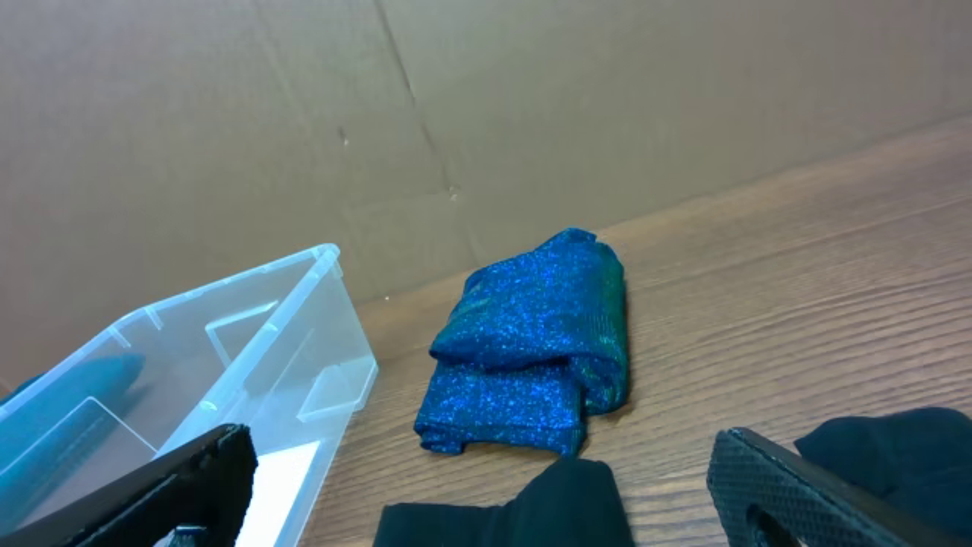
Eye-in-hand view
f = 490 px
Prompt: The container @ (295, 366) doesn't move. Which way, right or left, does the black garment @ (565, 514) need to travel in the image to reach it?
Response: left

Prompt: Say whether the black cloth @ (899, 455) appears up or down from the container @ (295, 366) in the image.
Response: down

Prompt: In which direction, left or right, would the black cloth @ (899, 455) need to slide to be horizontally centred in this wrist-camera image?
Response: left

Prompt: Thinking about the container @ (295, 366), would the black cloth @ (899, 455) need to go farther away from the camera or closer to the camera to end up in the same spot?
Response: farther

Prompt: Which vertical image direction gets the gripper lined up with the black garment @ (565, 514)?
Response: down

